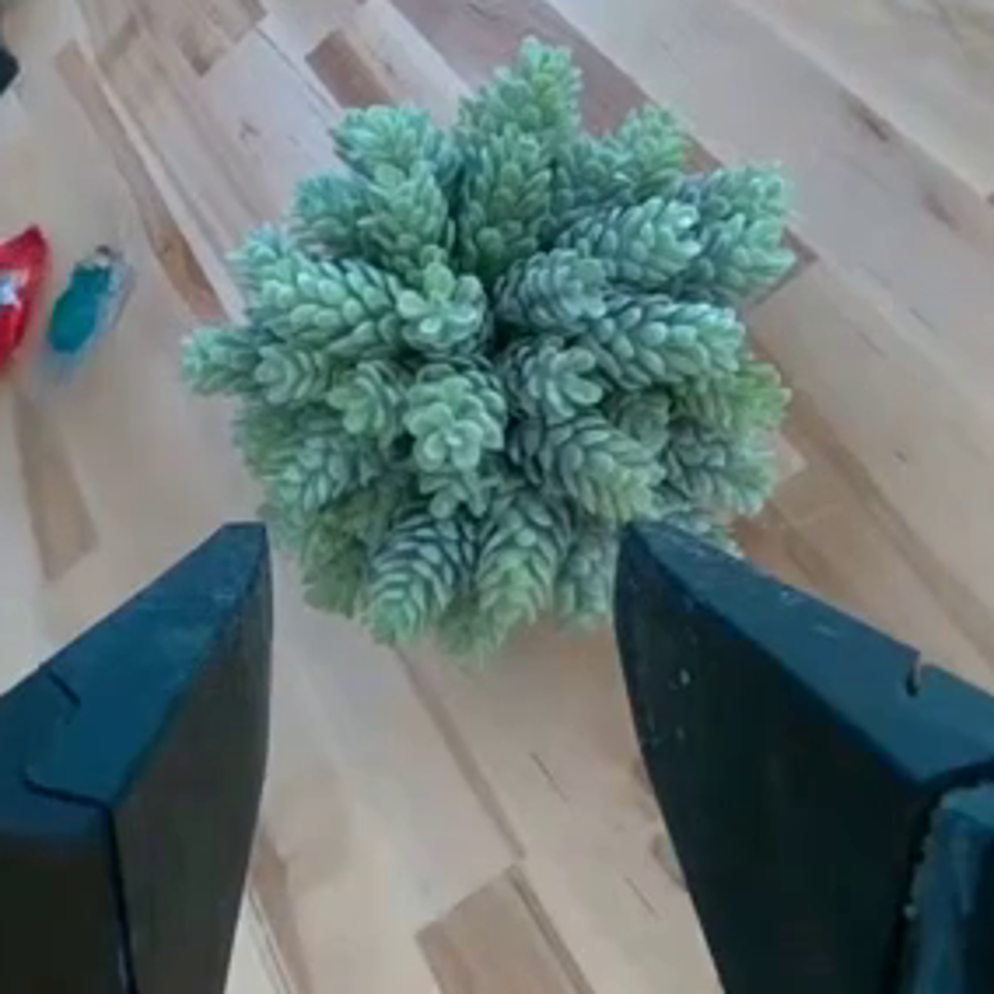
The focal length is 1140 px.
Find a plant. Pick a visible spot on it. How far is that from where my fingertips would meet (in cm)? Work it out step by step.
Where the fingertips would meet: pixel (461, 569), depth: about 10.9 cm
Plant: pixel (509, 393), depth: about 25.1 cm
Forward = object depth - fingertip depth = 25.1 - 10.9 = 14.2 cm
Right of the fingertips: about 2.4 cm
Down from the fingertips: about -1.5 cm
Straight-line distance = sqrt(forward^2 + right^2 + down^2) = sqrt(14.2^2 + 2.4^2 + (-1.5)^2) = 14.5 cm
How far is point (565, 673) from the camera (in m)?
0.342
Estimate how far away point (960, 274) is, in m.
0.326
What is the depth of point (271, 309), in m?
0.260
